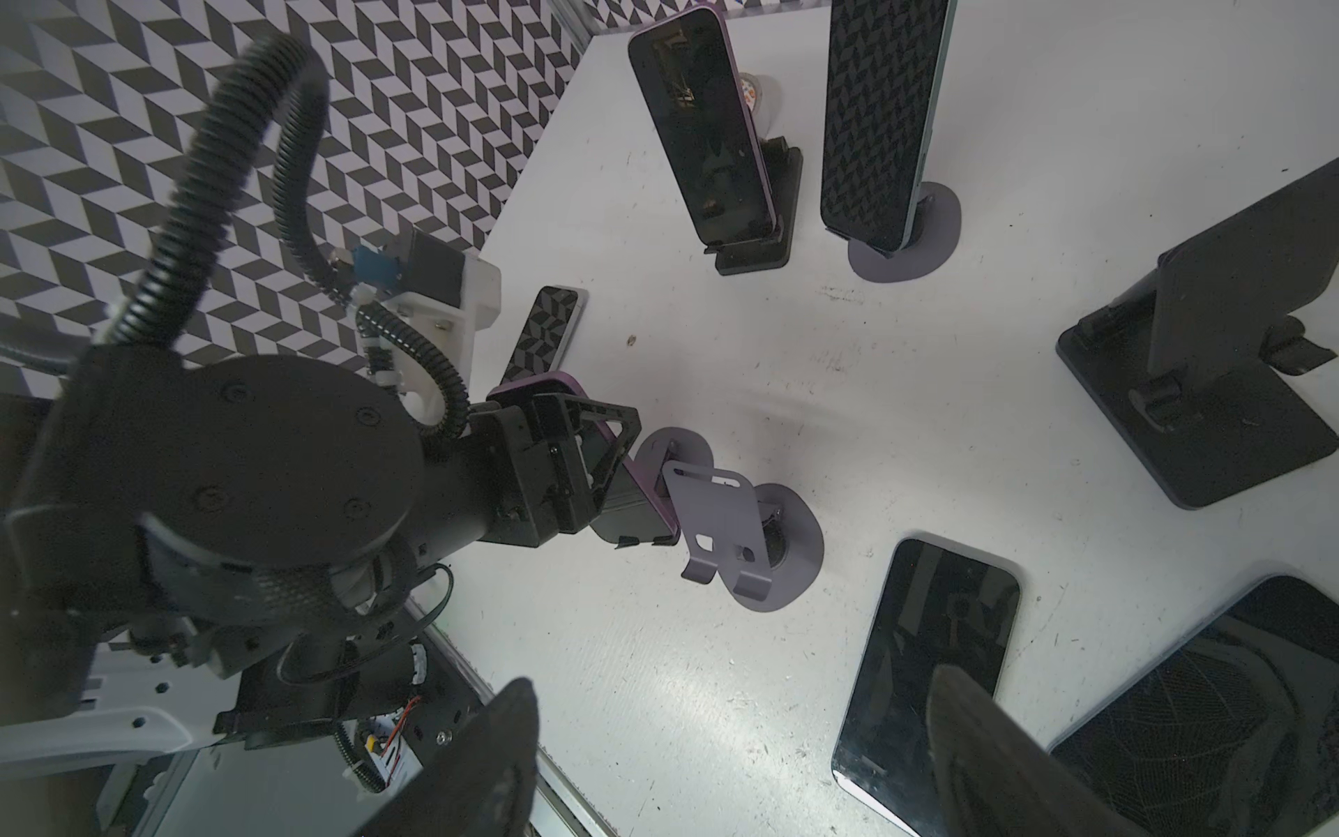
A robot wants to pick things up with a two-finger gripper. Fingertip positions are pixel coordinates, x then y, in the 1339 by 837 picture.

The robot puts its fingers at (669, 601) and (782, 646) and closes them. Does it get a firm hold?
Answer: No

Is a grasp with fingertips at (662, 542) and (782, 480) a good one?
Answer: No

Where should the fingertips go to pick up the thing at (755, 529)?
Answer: [[660, 508], [787, 517]]

